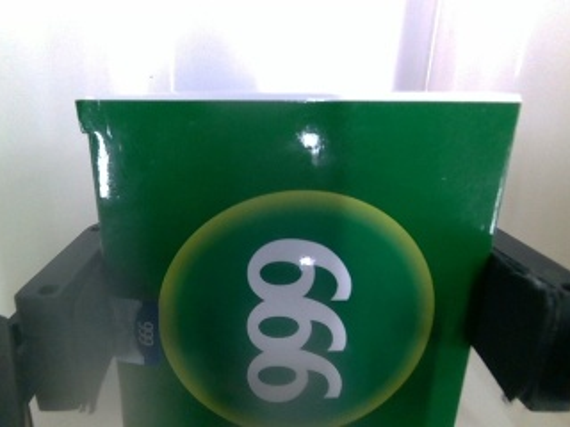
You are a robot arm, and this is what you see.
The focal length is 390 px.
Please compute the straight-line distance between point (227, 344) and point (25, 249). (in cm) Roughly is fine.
Approximately 18 centimeters
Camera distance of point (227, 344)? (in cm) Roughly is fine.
Approximately 8 centimeters
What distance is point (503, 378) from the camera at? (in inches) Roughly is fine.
Approximately 3 inches
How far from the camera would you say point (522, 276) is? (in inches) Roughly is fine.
Approximately 3 inches
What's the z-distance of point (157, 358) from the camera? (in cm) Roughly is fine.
Approximately 8 centimeters
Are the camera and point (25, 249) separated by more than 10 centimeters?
Yes
